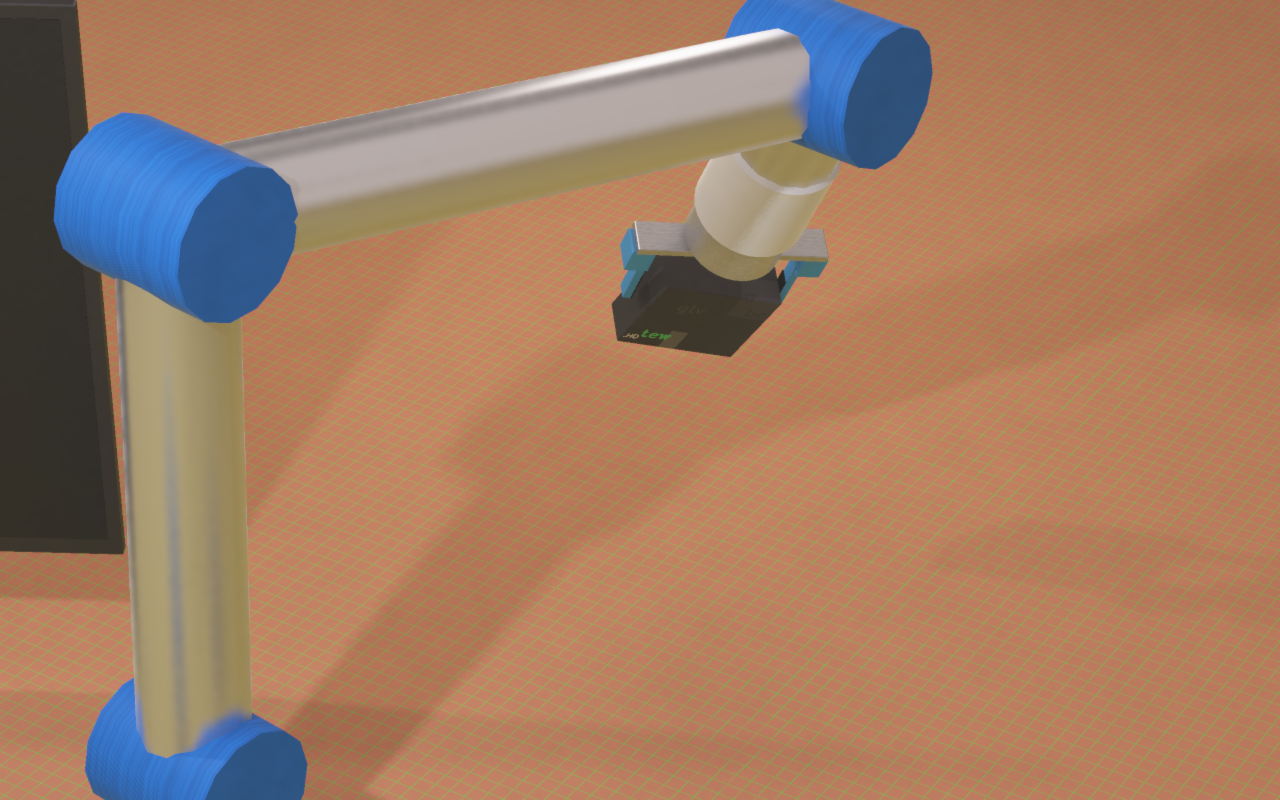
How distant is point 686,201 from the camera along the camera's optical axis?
2.79 m

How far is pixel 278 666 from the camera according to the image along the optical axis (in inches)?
88.76

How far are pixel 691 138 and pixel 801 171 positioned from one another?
128 millimetres

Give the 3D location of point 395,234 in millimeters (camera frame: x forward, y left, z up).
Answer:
(2744, 193, 131)

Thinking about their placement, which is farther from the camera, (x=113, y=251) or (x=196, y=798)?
(x=196, y=798)

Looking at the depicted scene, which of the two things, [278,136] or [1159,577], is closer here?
[278,136]

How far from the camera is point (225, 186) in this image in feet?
5.83

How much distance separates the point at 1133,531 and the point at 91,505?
72.2cm

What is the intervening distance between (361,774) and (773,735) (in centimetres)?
26.1

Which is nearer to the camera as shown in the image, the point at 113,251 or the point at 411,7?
the point at 113,251

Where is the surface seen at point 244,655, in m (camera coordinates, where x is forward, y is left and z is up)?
(1.951, 0.222, -0.144)

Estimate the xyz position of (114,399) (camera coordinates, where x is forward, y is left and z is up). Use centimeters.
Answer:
(253.3, 38.3, 0.0)

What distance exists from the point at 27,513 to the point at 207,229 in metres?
0.44

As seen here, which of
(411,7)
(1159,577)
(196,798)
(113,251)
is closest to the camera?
(113,251)

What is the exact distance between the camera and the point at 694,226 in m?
2.16

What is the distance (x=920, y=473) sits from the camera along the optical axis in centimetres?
245.3

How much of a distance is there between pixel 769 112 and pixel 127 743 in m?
0.51

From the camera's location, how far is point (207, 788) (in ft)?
6.37

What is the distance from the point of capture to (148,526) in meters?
1.89

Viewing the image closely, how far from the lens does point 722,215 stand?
6.955 feet

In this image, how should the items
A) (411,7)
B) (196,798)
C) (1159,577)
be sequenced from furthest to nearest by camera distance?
(411,7) → (1159,577) → (196,798)

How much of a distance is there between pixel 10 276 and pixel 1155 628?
78.4 cm

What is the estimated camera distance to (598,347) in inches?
102.29
